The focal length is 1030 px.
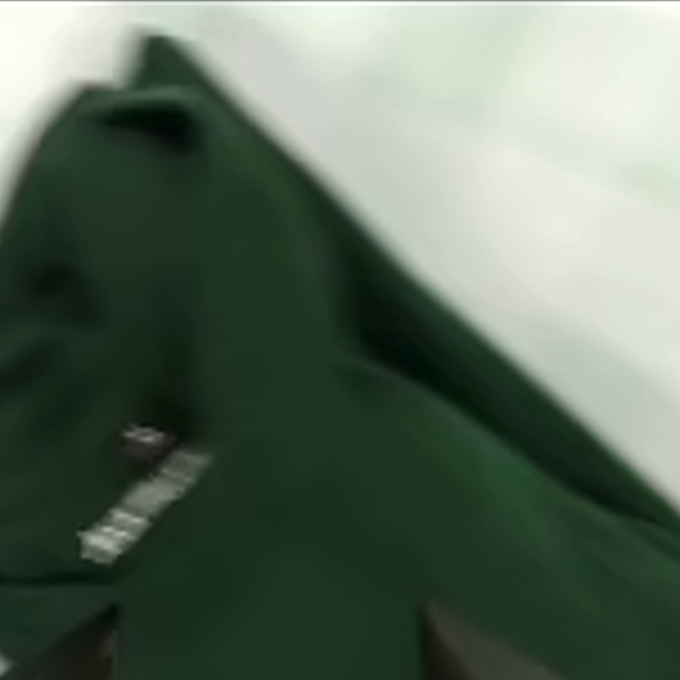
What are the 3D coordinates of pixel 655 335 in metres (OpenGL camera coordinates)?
(0.082, 0.001, -0.279)

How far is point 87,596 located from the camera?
0.296 m

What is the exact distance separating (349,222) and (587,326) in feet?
0.231

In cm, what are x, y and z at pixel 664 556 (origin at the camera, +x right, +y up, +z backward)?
(8.6, -5.8, -27.9)

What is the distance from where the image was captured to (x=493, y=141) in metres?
0.283

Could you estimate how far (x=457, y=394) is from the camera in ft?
0.950

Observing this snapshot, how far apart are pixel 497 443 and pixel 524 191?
0.068 meters

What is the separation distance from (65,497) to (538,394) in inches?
5.46

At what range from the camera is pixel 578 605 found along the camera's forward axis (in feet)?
0.917

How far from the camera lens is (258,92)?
29.8cm

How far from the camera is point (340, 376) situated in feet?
0.947

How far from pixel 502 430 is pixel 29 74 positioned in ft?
0.576

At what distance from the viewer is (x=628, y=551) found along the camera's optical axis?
28.0 centimetres

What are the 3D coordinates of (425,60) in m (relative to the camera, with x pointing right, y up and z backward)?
(0.022, 0.074, -0.286)

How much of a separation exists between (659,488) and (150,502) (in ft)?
0.464

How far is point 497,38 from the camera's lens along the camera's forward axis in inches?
11.07

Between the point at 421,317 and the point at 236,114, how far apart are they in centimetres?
7.8

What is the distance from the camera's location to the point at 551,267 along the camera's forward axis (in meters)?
0.283
